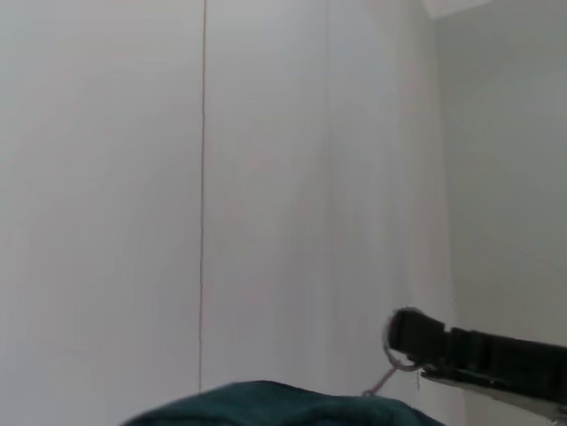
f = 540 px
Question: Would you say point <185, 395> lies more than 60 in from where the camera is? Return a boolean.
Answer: False

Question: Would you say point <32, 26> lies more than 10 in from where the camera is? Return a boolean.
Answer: True

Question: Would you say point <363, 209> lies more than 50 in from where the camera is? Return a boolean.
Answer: False

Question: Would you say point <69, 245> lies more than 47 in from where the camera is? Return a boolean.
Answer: False

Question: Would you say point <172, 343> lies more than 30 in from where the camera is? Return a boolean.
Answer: False

